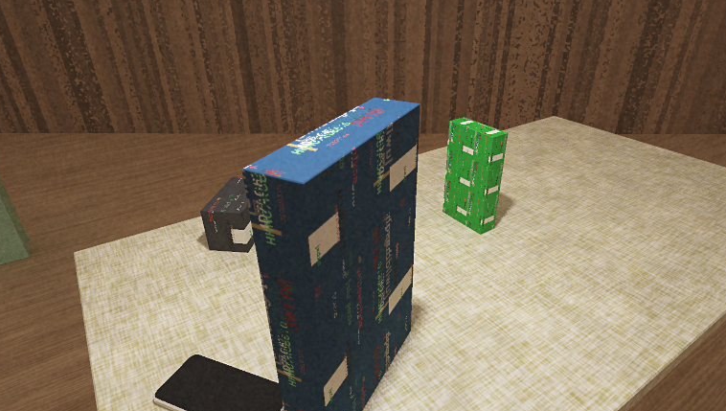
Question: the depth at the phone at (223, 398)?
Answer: 490 mm

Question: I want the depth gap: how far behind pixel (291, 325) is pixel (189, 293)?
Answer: 301 mm

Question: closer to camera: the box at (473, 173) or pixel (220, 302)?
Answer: pixel (220, 302)

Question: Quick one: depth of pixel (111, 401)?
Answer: 501 mm

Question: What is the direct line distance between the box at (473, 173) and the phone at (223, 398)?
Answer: 502 mm

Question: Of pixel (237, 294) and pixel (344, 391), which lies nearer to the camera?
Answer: pixel (344, 391)

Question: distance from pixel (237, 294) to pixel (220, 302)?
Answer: 25 mm

